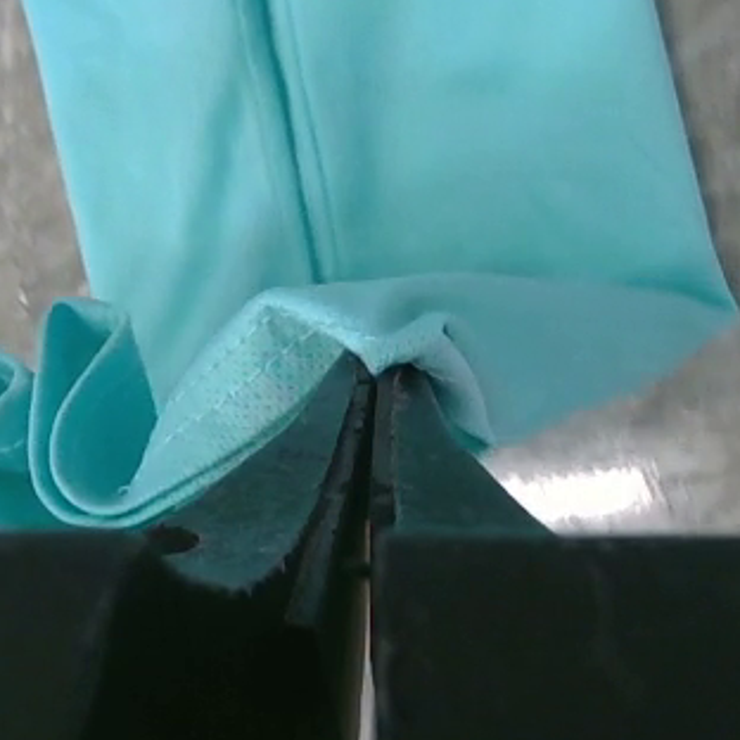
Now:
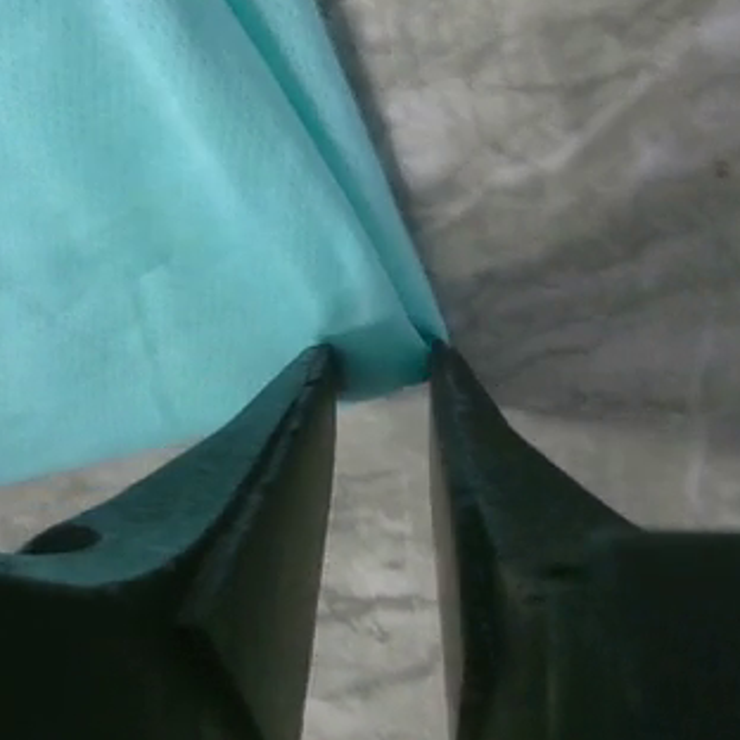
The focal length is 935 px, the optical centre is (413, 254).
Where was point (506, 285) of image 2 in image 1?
out of view
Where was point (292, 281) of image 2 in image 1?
[668, 238]
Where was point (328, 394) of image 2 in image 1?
on the gripper
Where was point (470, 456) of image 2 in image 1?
on the gripper
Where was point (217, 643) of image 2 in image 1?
on the gripper
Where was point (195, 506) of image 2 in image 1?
on the gripper
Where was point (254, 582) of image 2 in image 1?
on the gripper
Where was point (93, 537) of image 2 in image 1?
on the gripper
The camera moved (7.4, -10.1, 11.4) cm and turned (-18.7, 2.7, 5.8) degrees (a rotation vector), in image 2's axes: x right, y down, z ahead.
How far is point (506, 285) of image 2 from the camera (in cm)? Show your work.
Same point in image 1: out of view, so can't triangulate
Depth ≈ 14.1 cm
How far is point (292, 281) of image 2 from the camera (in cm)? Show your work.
Same point in image 1: (668, 238)
Lens distortion: small
With the camera's turn undone = (668, 238) rotated by (18.7, -2.7, -5.8) degrees = (617, -104)
Shift in y = -104 - 281 = -385 px
Pixels from centre = -104 - 254 = -358 px
Depth = (focal length × move down - pixels from centre × move ahead) / shift = (935 × (-10.1) - (-358) × 11.4) / (-385) = (-9443.5 - (-4081.2)) / (-385) = -5362.3 / (-385) = 13.9 cm
